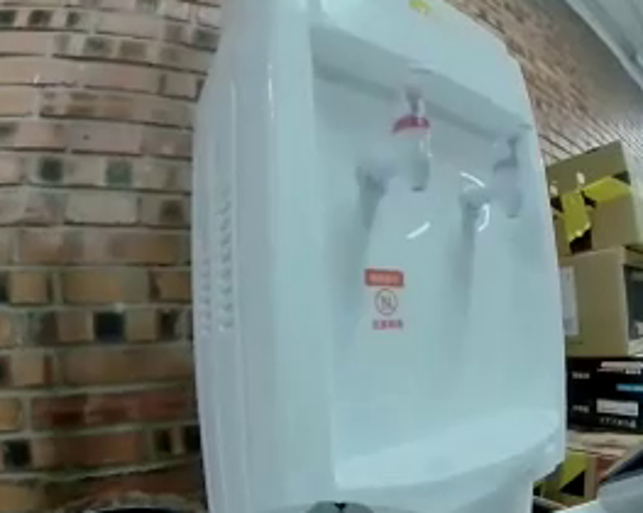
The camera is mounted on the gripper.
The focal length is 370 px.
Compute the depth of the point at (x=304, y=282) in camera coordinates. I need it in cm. 19.4cm.
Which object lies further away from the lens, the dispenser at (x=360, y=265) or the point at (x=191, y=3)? The point at (x=191, y=3) is the more distant one.
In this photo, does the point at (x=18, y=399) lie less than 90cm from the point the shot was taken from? yes
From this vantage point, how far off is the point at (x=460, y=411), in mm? 264mm from the camera.
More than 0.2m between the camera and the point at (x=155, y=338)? yes
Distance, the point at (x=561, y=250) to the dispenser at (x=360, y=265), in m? The distance is about 0.722m.
